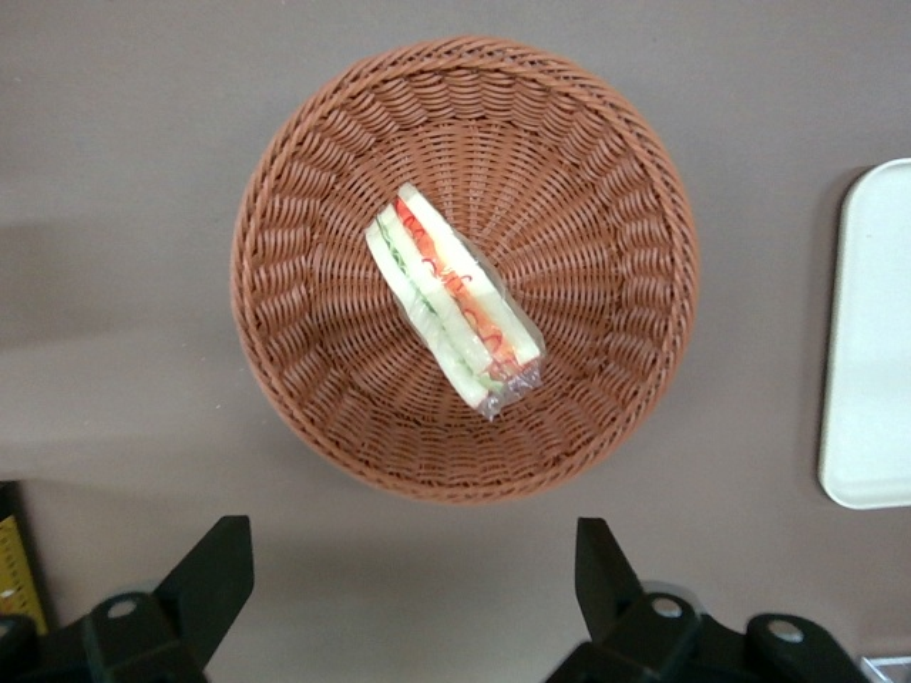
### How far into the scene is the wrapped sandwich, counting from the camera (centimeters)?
28.8 centimeters

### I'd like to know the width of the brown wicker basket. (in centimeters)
29.2 centimeters

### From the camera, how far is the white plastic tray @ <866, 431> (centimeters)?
43.0 centimeters

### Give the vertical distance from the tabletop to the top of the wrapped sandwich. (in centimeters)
13.3 centimeters

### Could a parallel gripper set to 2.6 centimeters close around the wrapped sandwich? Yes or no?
no

